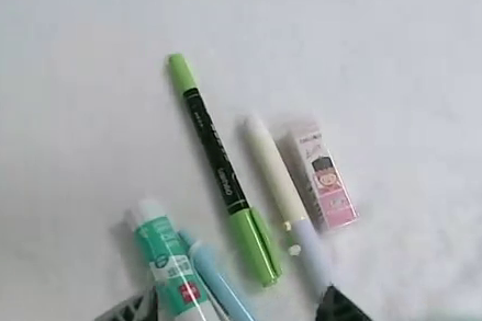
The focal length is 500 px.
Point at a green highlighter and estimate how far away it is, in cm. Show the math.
Position in the image: (259, 250)
Endpoints: (169, 61), (274, 282)
Size in pixels = √((274 - 169)² + (282 - 61)²) = 245 px
Physical size ≈ 11.3 cm
Depth = focal length × physical size / size in pixels = 500 × 11.3 / 245 = 23.1 cm
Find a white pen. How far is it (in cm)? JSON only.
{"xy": [295, 219], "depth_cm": 22.4}
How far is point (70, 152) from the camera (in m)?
0.24
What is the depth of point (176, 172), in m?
0.23
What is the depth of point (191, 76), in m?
0.24
